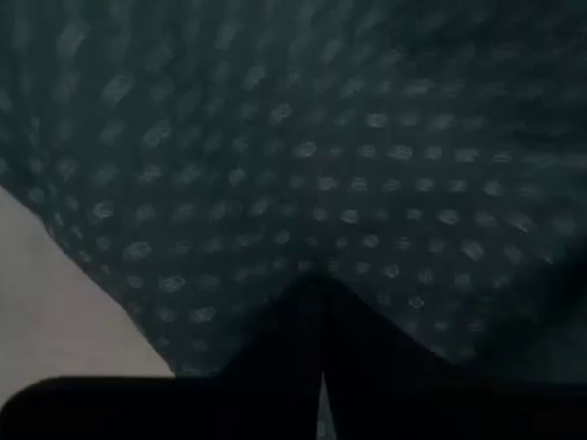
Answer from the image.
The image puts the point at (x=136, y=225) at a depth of 100 millimetres.
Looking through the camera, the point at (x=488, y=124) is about 105 millimetres away.
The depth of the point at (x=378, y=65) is 101 millimetres.
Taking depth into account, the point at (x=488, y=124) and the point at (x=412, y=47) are 29 millimetres apart.
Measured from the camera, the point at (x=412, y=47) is 98 millimetres away.
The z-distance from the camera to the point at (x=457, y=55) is 98 millimetres.
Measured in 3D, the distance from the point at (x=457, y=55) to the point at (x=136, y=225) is 91 millimetres.
